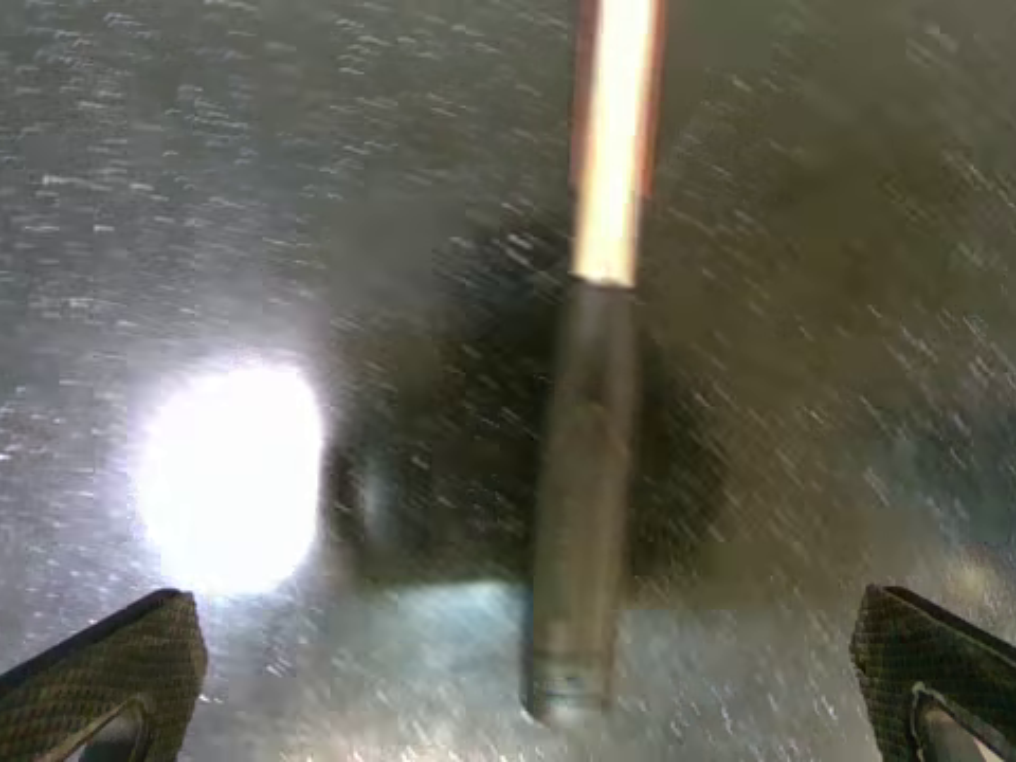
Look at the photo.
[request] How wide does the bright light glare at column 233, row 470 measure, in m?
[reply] 0.035
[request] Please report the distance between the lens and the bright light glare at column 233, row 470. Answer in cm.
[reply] 13.0
